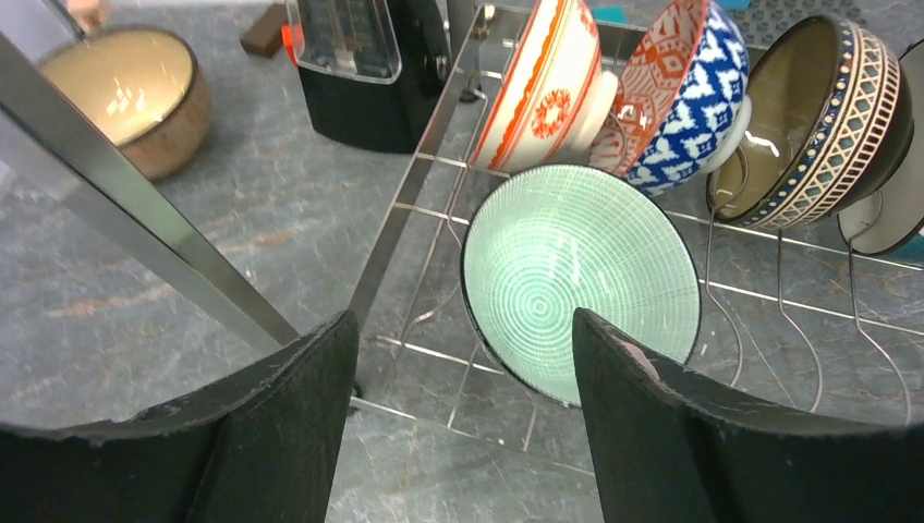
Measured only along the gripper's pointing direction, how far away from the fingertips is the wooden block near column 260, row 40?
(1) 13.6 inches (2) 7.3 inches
1
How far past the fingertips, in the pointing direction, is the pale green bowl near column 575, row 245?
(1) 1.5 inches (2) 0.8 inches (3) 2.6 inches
3
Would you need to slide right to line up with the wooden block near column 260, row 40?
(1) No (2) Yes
1
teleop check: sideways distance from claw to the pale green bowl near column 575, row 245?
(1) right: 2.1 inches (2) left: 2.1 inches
1
